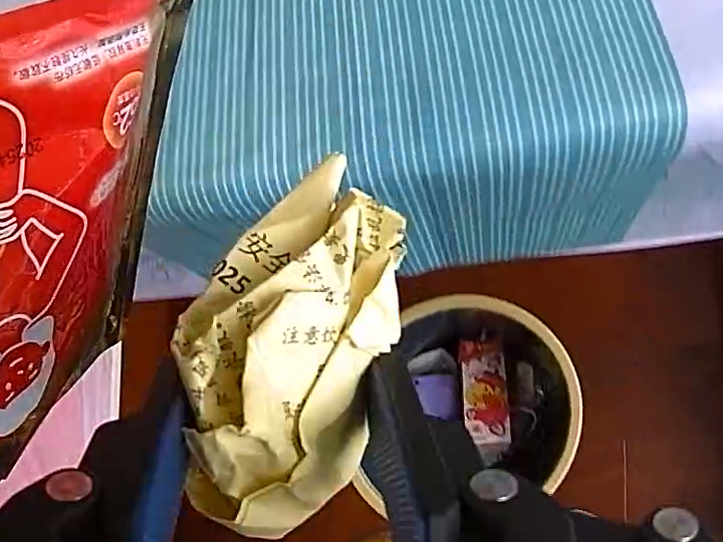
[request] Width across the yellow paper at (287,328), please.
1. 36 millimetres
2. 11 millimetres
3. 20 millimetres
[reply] 1. 36 millimetres
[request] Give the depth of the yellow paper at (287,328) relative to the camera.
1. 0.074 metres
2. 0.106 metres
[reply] 2. 0.106 metres
